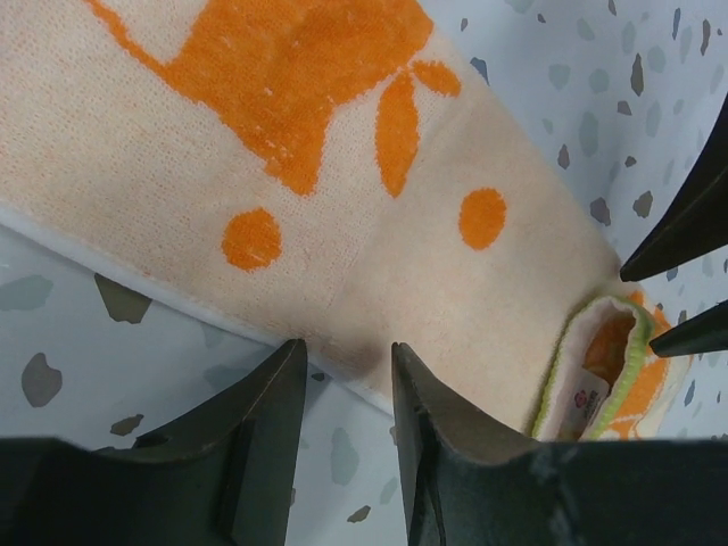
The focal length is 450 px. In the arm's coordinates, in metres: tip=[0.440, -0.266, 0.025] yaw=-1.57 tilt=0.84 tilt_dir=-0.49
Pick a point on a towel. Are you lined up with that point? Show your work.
Towel: at (281, 167)
Going straight down, the gripper lands at: (333, 341)
Gap right in the picture ≈ -0.019 m
Gap up in the picture ≈ 0.059 m
Picture right, in the arm's axes = (cos(yaw), sin(yaw)) = (cos(-1.57), sin(-1.57)) = (0.001, -1.000)
Picture up, in the arm's axes = (-sin(yaw), cos(yaw)) = (1.000, 0.001)
Move = gap right × picture right + gap up × picture up = -0.019 × (0.001, -1.000) + 0.059 × (1.000, 0.001) = (0.059, 0.019) m
Target = tip + move = (0.440, -0.266) + (0.059, 0.019) = (0.499, -0.247) m
Length of the move = √(0.059² + 0.019²) = 0.062 m
Lined up (within 0.02 m)? 0.062 ≥ 0.02, so no
